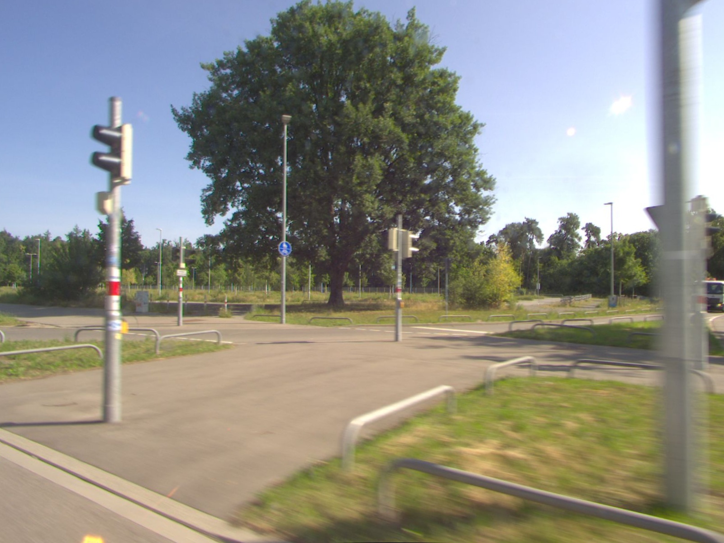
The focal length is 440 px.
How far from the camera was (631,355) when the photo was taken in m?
10.6

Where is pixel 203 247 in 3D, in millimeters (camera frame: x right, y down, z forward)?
(-11878, -1728, 34445)

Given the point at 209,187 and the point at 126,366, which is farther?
the point at 209,187

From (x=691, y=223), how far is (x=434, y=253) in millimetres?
26611

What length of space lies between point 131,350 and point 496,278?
84.4ft

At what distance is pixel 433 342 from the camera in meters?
12.5

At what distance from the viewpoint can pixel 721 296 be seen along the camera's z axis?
34.4 meters

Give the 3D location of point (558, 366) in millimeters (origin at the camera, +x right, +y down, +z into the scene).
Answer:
(3956, 1841, 8686)

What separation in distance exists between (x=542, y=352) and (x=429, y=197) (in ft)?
54.5

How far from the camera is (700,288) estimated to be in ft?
8.66

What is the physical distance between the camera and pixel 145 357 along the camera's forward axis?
9330 mm

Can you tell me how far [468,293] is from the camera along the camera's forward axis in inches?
1284

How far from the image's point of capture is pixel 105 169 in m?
4.98

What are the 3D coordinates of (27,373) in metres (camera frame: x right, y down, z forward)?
(-5.50, 1.63, 7.69)

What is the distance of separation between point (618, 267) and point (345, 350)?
3988 cm

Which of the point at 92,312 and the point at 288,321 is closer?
the point at 288,321

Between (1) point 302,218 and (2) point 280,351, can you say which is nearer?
(2) point 280,351

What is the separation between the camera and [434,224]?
97.3ft

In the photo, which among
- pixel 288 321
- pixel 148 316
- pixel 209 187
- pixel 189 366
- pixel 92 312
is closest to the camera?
pixel 189 366

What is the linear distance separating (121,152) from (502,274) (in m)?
29.2

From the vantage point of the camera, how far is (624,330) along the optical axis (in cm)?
1474

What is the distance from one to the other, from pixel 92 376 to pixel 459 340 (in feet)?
30.2

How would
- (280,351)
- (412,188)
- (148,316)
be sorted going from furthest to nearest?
(412,188)
(148,316)
(280,351)
